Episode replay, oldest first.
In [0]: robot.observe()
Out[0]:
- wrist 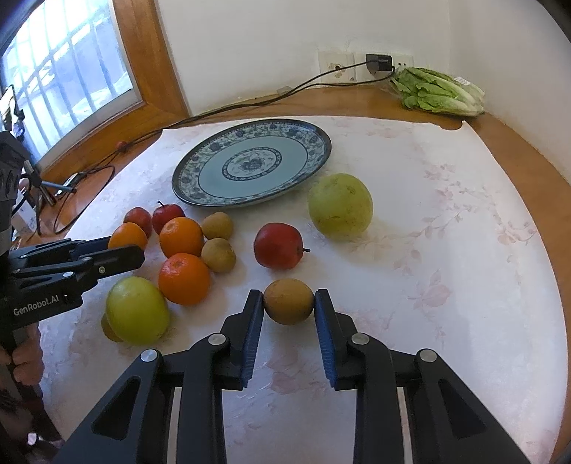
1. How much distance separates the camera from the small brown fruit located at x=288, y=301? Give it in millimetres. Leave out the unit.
111
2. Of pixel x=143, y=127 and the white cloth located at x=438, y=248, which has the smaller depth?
white cloth located at x=438, y=248
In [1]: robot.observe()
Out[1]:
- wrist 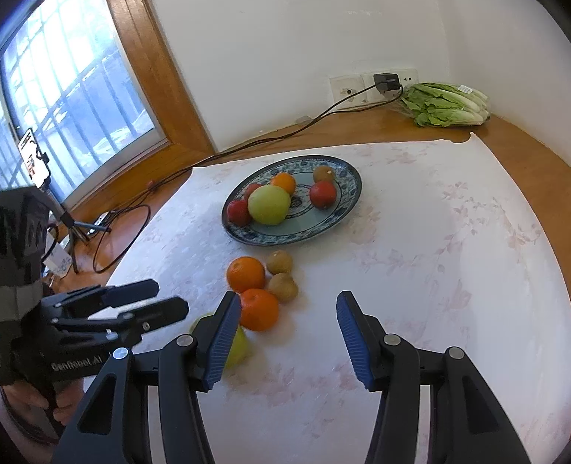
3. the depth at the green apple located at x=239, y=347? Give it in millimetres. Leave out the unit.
150
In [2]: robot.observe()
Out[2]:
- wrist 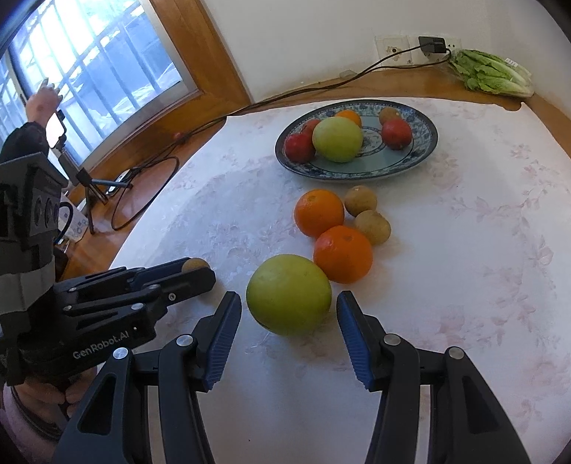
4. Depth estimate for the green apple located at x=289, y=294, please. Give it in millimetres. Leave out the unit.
103
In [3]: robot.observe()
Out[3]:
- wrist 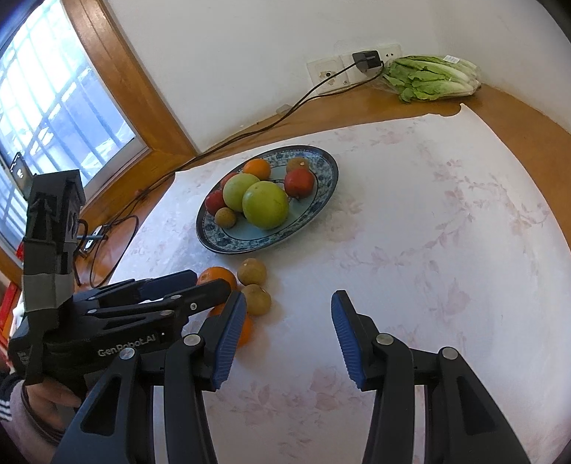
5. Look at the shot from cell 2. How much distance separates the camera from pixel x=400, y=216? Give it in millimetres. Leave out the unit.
157
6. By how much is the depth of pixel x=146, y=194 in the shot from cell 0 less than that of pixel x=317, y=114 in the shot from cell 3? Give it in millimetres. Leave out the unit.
158
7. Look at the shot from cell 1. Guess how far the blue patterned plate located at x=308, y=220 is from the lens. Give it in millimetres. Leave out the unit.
249
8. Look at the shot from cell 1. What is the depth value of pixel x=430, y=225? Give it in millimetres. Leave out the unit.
196
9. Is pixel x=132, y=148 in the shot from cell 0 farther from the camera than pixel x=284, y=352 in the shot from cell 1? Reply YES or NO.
YES
